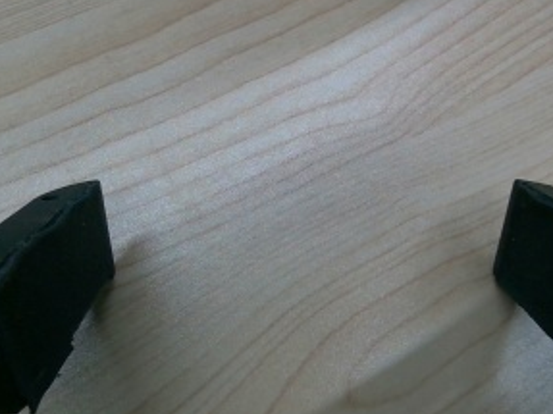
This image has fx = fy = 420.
Tell me how much more distant point column 70, row 54 is than point column 280, row 399. I need it in centimeters. A rough figure will do. 4 centimetres
How far from the camera would you say point column 324, row 199 is? I need it in centimeters. A rough figure will do. 10 centimetres
Tell me the distance between point column 544, row 397 and point column 324, row 199. I need it in centimeters. A rough figure will do. 6 centimetres
How far is point column 280, row 399 to point column 380, row 237? I need it in centimeters. A rough figure will do. 4 centimetres
Give me the depth of point column 20, row 93. I need it in centimeters. A rough figure will do. 11 centimetres
